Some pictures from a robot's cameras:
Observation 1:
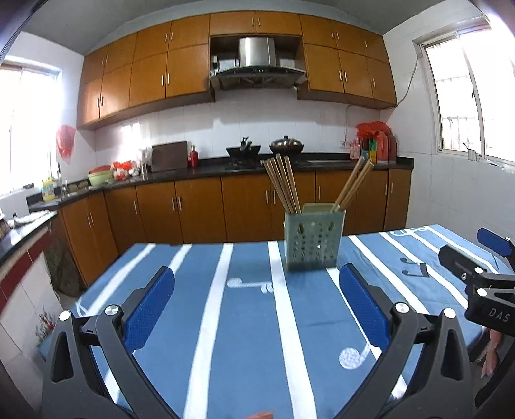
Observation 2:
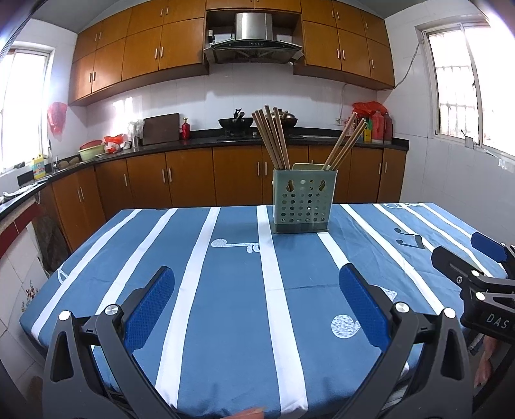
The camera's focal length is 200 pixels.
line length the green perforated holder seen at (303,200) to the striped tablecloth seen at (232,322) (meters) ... 0.276
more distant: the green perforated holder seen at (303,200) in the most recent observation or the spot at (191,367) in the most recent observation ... green perforated holder seen at (303,200) in the most recent observation
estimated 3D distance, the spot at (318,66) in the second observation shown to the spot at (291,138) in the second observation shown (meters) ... 0.795
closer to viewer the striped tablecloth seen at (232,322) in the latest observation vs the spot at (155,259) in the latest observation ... striped tablecloth seen at (232,322) in the latest observation
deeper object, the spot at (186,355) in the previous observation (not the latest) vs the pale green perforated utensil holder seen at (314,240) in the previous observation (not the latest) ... pale green perforated utensil holder seen at (314,240) in the previous observation (not the latest)
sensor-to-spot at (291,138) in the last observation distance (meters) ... 1.546
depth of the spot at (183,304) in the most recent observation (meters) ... 0.242
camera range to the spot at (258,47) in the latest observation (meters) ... 1.265
